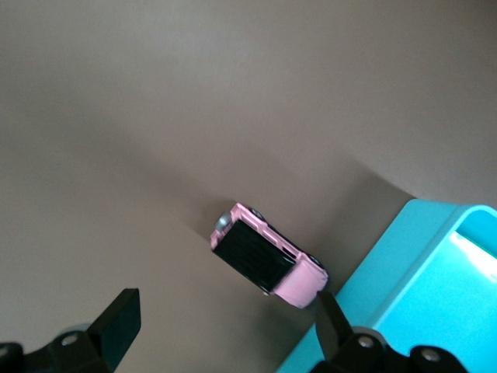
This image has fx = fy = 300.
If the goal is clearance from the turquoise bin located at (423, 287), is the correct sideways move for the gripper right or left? left
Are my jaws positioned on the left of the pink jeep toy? Yes.
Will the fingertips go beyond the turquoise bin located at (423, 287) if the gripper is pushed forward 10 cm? No.
